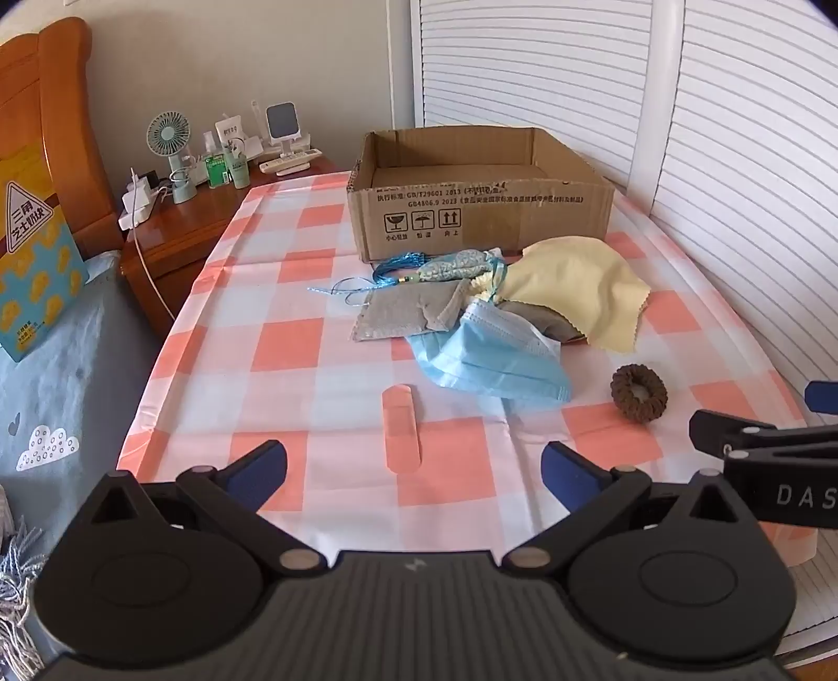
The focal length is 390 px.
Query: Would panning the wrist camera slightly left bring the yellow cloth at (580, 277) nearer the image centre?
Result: no
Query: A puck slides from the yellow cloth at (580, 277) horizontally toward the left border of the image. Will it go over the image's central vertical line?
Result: yes
